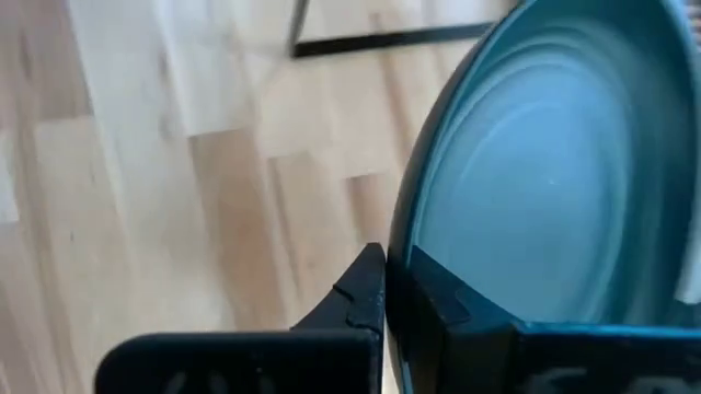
Query: Which is farther from the spot the photo was taken from, the spot at (240, 64) or the spot at (416, 379)?
Result: the spot at (240, 64)
Query: How far apart are the spot at (416, 379) and the spot at (381, 222) in real space, point to point?
Result: ~0.170 m
Query: I need the actual distance from the spot at (240, 64) to the spot at (125, 234), not the on-screen one.
Result: ~0.122 m
Query: Which is at a greater distance from the camera, the spot at (311, 288) or the spot at (125, 234)?
Result: the spot at (311, 288)
Query: Give the 3D distance separating the spot at (273, 47) and the spot at (50, 142).
Result: ~0.136 m
